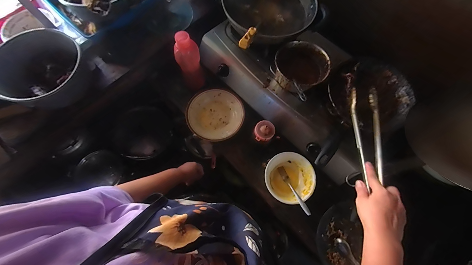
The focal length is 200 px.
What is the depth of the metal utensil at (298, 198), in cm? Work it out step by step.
Edge pixels: (279, 166), (309, 215)
Actual size: about 18.3 cm
Size in the image = sqrt((309 - 279)^2 + (215 - 166)^2) = 57 px
Depth = focal length * actual size / size in the image = 200 * 18.3 / 57 = 64.2 cm
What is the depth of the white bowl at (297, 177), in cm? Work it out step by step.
Edge pixels: (290, 151), (290, 204)
Actual size: about 17.6 cm
Size in the image = 204 - 151 = 53 px
Depth = focal length * actual size / size in the image = 200 * 17.6 / 53 = 66.4 cm
